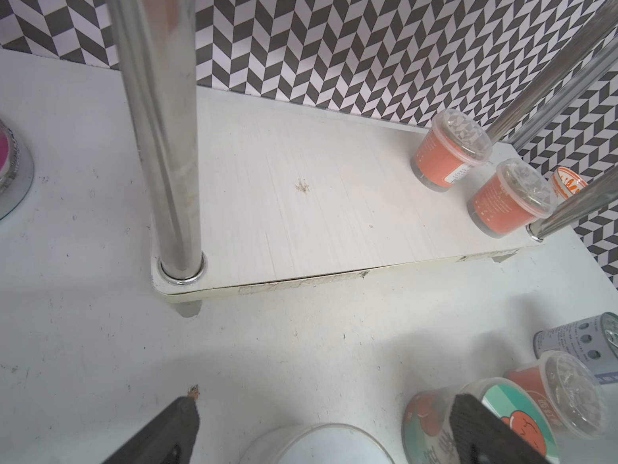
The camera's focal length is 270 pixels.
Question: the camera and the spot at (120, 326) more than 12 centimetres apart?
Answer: yes

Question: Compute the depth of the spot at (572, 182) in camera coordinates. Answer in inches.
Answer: about 23.3 inches

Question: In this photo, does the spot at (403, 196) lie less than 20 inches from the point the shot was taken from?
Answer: yes

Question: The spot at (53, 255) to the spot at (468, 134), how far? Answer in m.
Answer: about 0.431 metres

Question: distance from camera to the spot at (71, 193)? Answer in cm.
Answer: about 25.5 centimetres

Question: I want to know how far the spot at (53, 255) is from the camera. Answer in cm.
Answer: about 22.3 centimetres

